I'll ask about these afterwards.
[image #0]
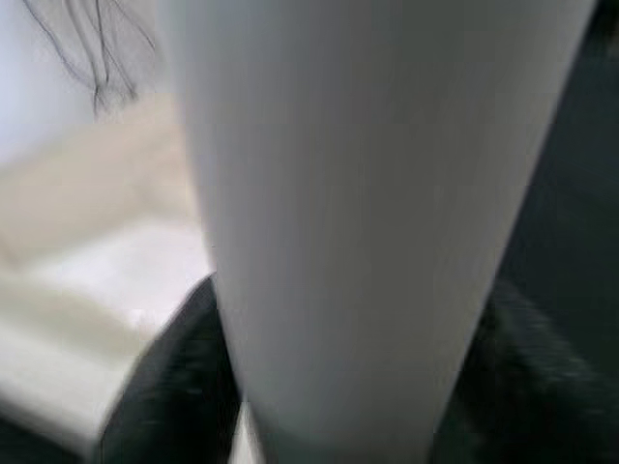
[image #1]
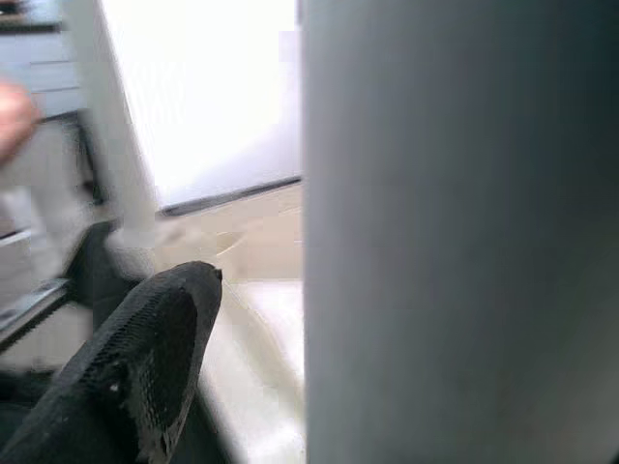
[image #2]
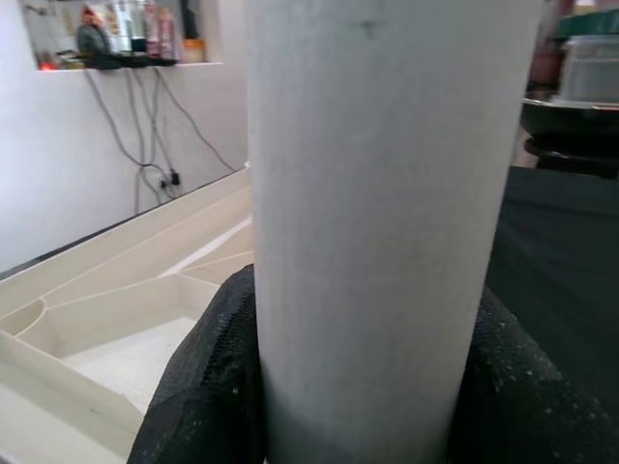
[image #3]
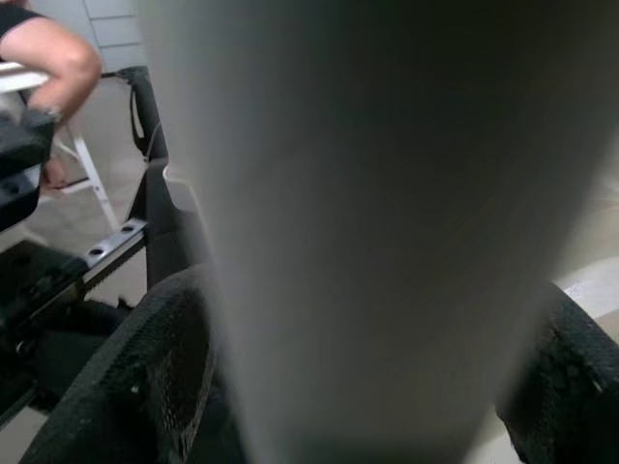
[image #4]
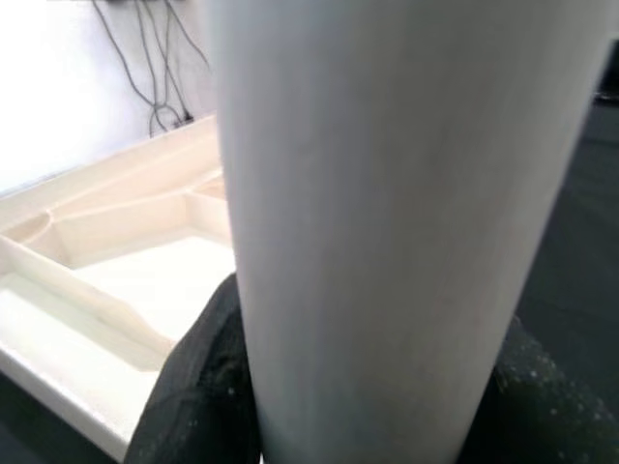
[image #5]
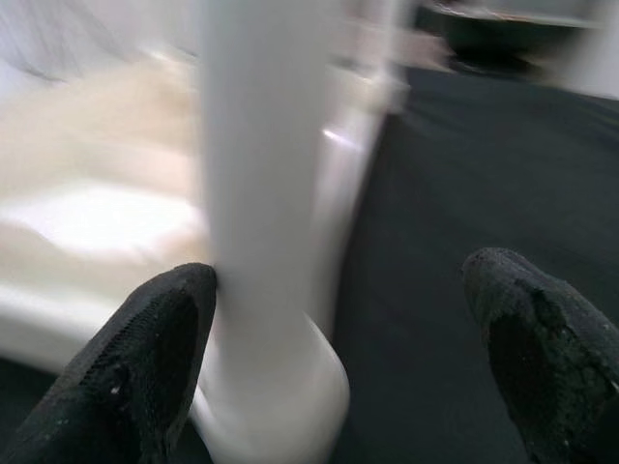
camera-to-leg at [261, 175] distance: 8 cm
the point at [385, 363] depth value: 18 cm
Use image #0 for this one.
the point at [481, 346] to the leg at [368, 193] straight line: 3 cm
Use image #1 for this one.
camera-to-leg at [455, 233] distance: 5 cm
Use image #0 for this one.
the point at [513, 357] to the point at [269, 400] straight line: 4 cm
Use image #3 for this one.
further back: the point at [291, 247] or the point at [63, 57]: The point at [63, 57]
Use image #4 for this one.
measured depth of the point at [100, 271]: 26 cm
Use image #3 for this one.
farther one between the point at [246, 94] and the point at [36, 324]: The point at [36, 324]
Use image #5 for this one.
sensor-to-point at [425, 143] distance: 41 cm
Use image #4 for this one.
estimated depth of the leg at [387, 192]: 5 cm
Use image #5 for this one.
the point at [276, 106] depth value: 8 cm
